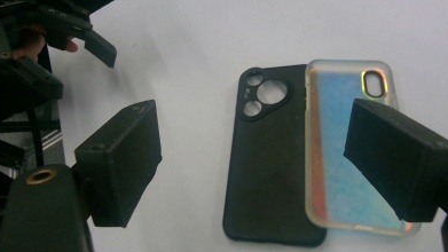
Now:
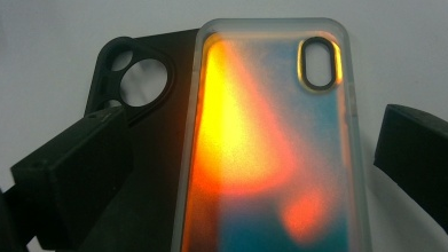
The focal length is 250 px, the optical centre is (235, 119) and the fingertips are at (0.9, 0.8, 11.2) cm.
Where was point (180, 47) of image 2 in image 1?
[293, 73]
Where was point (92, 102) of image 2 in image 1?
[240, 101]
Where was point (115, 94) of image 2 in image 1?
[254, 97]
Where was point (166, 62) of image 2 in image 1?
[285, 81]
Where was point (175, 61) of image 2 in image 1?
[291, 81]
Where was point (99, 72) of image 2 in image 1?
[242, 86]
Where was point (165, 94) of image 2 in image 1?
[287, 98]
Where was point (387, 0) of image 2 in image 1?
[412, 52]
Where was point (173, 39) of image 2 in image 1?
[288, 69]
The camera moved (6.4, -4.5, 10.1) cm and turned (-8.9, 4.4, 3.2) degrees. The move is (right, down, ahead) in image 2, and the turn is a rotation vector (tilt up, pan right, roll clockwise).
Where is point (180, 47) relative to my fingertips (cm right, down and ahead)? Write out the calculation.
Same point in image 1: (293, 73)
Lens distortion: small
With the camera's turn undone = (293, 73) rotated by (8.9, -4.4, -3.2) degrees = (271, 30)
Disparity in x = 271 - 180 = 91 px
Pixels from centre = 271 - 235 = 36 px
Depth = (focal length * move right - pixels from centre * move ahead) / disparity = (250 * 6.4 - 36 * 10.1) / 91 = (1600 - 363.6) / 91 = 1236.4 / 91 = 13.6 cm
Right of the camera = (x - centre x) * depth / focal length = (180 - 235) * 13.6 / 250 = -3.0 cm
Down from the camera = (y - centre y) * depth / focal length = (47 - 119) * 13.6 / 250 = -3.9 cm
Offset = (right, down, depth) - fingertips = (-3.0, -3.9, 13.6) - (0.9, 0.8, 11.2) = (-3.9, -4.7, 2.4) cm
Between the fingers? no
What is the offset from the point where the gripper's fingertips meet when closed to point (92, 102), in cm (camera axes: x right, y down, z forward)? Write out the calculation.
Same point in image 1: (240, 101)
Lens distortion: small
With the camera's turn undone = (240, 101) rotated by (8.9, -4.4, -3.2) degrees = (219, 61)
Disparity in x = 219 - 92 = 127 px
Pixels from centre = 219 - 235 = -16 px
Depth = (focal length * move right - pixels from centre * move ahead) / disparity = (250 * 6.4 - (-16) * 10.1) / 127 = (1600 - (-161.6)) / 127 = 1761.6 / 127 = 13.9 cm
Right of the camera = (x - centre x) * depth / focal length = (92 - 235) * 13.9 / 250 = -8.0 cm
Down from the camera = (y - centre y) * depth / focal length = (102 - 119) * 13.9 / 250 = -0.9 cm
Offset = (right, down, depth) - fingertips = (-8.0, -0.9, 13.9) - (0.9, 0.8, 11.2) = (-8.9, -1.7, 2.7) cm
Between the fingers? no
